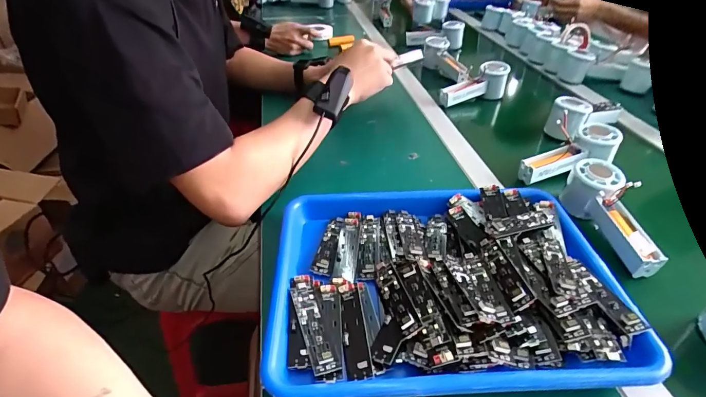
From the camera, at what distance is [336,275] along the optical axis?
41.3 centimetres

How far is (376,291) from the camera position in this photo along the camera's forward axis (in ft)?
1.312

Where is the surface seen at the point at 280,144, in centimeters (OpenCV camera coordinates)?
(-9.3, -7.0, 49.9)

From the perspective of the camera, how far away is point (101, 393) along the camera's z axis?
0.843ft

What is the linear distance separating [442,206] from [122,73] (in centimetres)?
38.9

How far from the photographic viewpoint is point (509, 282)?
1.203 feet

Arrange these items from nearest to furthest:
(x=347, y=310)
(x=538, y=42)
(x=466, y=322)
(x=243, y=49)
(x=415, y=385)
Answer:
(x=415, y=385) < (x=466, y=322) < (x=347, y=310) < (x=243, y=49) < (x=538, y=42)

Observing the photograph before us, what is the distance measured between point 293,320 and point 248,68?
2.175 ft

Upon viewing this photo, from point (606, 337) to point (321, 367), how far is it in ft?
0.811

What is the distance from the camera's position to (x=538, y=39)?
0.944 metres

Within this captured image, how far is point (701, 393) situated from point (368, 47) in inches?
23.03

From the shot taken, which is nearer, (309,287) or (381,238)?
(309,287)

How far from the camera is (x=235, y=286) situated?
0.656 m

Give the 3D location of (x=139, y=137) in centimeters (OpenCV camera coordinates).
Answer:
(-26.1, -7.5, 47.5)

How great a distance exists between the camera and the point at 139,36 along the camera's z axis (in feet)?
1.375

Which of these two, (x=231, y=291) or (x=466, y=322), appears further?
(x=231, y=291)

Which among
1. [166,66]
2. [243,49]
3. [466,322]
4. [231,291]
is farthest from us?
[243,49]

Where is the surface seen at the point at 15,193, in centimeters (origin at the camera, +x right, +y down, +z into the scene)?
(-100.9, -1.5, 116.0)

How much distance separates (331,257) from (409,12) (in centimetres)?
118.7

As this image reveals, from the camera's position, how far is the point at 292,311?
0.367 m

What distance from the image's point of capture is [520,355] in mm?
326

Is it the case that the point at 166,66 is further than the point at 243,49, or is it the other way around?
the point at 243,49

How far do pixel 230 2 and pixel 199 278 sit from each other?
851mm
